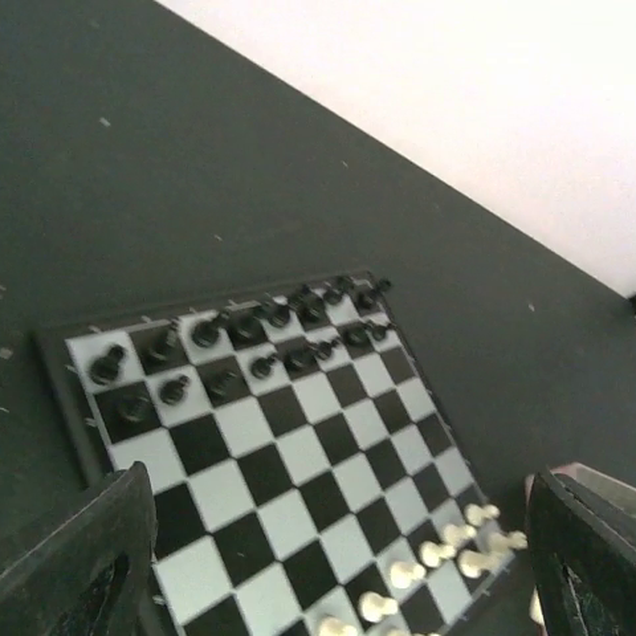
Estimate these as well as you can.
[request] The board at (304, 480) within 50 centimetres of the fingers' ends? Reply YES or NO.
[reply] YES
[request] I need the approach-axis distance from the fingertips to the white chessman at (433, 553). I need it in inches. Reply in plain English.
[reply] The along-axis distance from the fingertips to the white chessman at (433, 553) works out to 7.1 inches.
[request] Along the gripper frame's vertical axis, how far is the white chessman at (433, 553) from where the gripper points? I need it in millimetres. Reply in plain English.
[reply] For the arm to point straight at the white chessman at (433, 553), its up/down shift in the end effector's frame is 226 millimetres down.
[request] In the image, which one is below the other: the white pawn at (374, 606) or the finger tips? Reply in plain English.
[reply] In the image, the white pawn at (374, 606) is below the finger tips.
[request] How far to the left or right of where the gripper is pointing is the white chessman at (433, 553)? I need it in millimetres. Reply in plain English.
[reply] Measured sideways from the fingers, the position of the white chessman at (433, 553) is 61 millimetres right.
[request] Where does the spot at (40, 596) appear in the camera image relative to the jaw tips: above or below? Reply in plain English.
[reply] In the camera image, the spot at (40, 596) is below the jaw tips.
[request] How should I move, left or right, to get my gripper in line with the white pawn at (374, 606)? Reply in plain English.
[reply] Relative to my fingers, the white pawn at (374, 606) is on my right.
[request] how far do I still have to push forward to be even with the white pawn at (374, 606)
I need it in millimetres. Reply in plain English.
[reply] For the fingertips to be even with the white pawn at (374, 606), the arm must advance 134 millimetres.
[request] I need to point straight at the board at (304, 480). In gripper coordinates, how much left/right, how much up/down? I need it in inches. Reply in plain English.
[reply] To center the board at (304, 480) on the tool axis, the gripper moves 1.0 inches left and 6.4 inches down.
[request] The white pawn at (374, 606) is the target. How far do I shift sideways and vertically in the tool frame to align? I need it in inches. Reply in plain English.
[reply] Aligning the claw with the white pawn at (374, 606) in the tool frame takes 0.7 inches right and 8.5 inches down.
